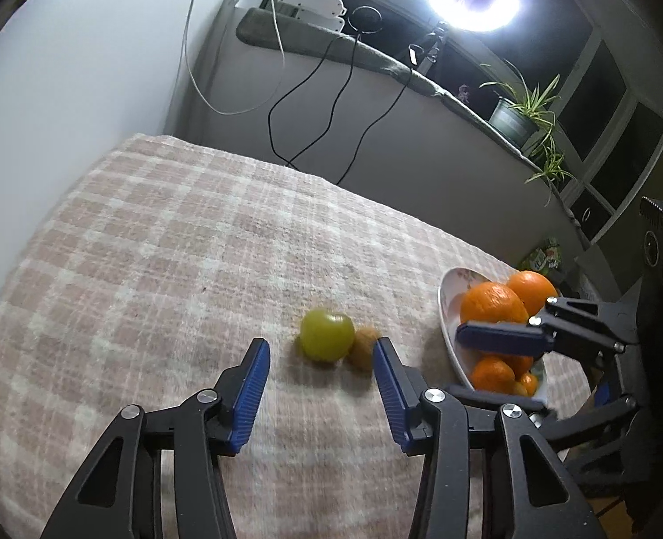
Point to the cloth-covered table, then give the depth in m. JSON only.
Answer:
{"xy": [175, 255], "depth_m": 0.160}

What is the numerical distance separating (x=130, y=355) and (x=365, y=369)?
0.143 meters

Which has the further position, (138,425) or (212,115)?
(212,115)

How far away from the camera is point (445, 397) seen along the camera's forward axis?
0.075m

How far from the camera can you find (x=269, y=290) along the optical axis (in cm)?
17.9

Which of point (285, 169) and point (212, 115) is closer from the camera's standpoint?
point (285, 169)

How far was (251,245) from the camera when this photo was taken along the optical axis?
199 millimetres

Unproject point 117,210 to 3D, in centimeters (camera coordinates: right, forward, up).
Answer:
(-16.6, 15.8, 4.7)

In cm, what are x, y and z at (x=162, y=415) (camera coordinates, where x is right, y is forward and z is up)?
(-5.4, 6.5, -4.7)

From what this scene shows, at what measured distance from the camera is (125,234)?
150 mm

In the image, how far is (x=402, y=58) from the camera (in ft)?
1.424

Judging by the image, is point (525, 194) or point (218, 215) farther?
point (525, 194)

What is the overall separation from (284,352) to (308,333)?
0.020 meters

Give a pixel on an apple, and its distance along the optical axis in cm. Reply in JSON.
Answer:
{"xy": [327, 334], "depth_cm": 15.2}

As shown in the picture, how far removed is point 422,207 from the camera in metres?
0.676

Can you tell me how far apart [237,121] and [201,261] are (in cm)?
42.8

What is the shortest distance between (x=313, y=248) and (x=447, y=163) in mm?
520

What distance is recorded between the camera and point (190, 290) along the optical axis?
0.151m

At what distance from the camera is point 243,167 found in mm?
262

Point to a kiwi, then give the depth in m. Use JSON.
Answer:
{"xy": [364, 348], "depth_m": 0.161}
